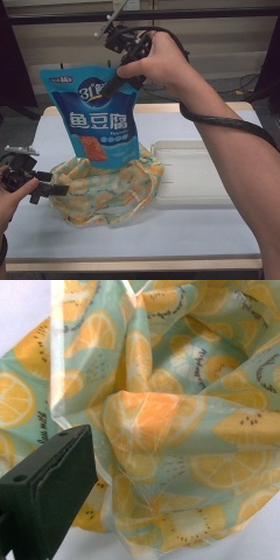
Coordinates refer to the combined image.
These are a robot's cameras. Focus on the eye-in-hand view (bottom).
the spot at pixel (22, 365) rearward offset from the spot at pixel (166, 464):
5 cm.
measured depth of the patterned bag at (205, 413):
9 cm.
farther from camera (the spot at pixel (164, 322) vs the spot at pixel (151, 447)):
The spot at pixel (164, 322).
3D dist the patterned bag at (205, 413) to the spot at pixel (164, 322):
10 cm.
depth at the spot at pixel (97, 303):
12 cm.
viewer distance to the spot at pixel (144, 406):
10 cm.
